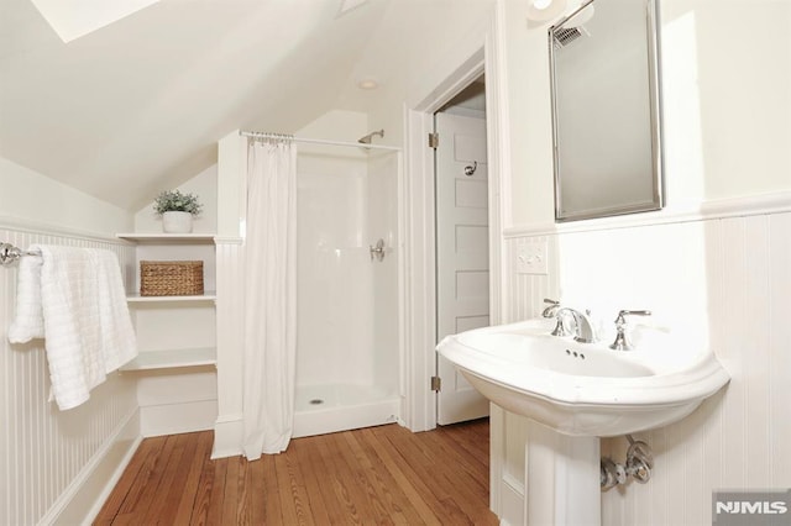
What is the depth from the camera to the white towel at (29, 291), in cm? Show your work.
Edges: (24, 255), (26, 343)
Physical span across the view ≈ 26.2 cm
Apparent span = √((26 − 24)² + (343 − 255)²) = 88 px
Focal length ≈ 380 px
Distance from the camera = focal length × physical span / apparent span = 380 × 26.2 / 88 = 113.1 cm
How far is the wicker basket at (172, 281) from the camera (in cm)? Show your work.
Edges: (140, 278), (203, 278)
Physical span across the view ≈ 35.4 cm
Apparent span = 203 − 140 = 63 px
Distance from the camera = focal length × physical span / apparent span = 380 × 35.4 / 63 = 213.5 cm
